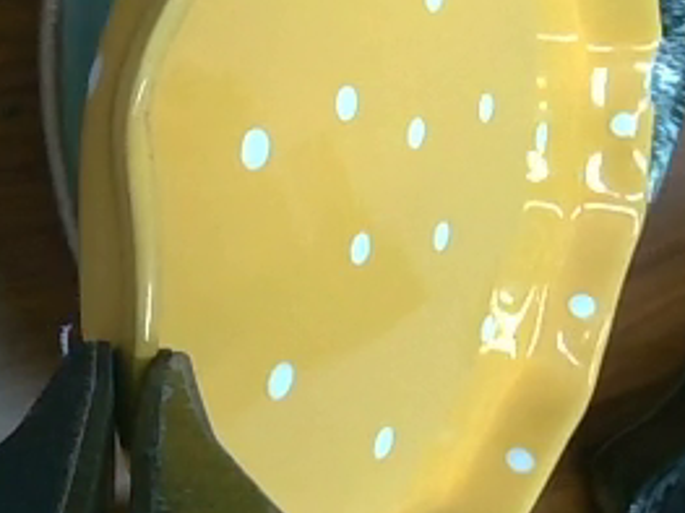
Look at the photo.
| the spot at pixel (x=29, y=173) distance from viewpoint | 210 millimeters |
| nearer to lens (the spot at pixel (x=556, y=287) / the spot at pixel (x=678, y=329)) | The spot at pixel (x=556, y=287) |
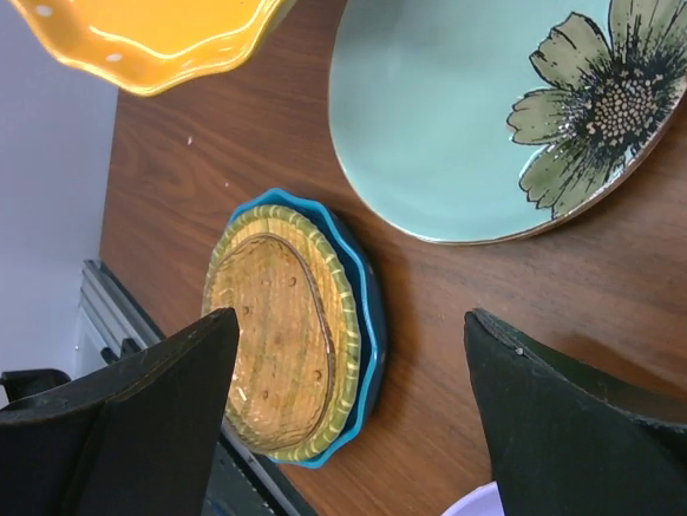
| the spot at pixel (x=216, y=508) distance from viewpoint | 434 millimeters |
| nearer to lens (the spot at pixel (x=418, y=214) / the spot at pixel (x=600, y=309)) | The spot at pixel (x=600, y=309) |
